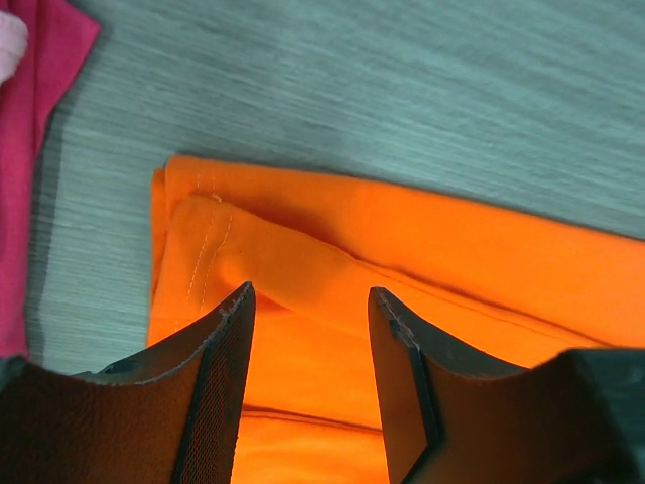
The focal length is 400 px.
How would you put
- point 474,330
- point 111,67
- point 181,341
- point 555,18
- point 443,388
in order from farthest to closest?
1. point 474,330
2. point 555,18
3. point 111,67
4. point 181,341
5. point 443,388

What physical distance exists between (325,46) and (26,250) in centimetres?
14.4

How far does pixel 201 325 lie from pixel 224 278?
0.231ft

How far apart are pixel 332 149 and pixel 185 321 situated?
0.322 feet

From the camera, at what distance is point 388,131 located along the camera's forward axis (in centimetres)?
17.7

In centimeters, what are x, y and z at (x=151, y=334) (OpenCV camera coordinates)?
(-7.9, 4.1, 18.0)

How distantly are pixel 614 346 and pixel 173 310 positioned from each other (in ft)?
0.84

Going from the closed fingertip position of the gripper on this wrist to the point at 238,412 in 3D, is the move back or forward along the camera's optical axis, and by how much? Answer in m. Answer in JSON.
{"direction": "back", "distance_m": 0.036}

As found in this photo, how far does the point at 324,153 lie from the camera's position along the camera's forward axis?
17.5cm

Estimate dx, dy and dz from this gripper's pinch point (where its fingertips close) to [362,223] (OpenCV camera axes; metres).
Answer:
(0.021, -0.028, 0.035)

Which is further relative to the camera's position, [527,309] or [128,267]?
[527,309]

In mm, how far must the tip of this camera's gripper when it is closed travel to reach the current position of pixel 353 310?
49

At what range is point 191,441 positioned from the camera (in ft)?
0.23

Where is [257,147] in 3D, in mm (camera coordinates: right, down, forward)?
(-28, -41, 169)

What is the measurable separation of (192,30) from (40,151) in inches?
3.03

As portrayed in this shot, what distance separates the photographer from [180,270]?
6.40 inches

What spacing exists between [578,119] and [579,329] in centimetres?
12.1

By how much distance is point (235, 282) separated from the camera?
0.17 metres

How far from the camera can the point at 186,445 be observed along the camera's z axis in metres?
0.07

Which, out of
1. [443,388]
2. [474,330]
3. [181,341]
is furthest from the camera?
[474,330]

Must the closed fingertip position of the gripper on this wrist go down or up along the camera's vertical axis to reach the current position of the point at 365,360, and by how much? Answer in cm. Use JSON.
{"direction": "down", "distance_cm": 4.5}

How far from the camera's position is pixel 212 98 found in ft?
0.52

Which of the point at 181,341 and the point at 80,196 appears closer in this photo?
the point at 181,341

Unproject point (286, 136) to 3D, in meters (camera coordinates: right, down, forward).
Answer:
(-0.016, -0.046, 0.170)

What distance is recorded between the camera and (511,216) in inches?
7.83

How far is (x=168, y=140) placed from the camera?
162 mm
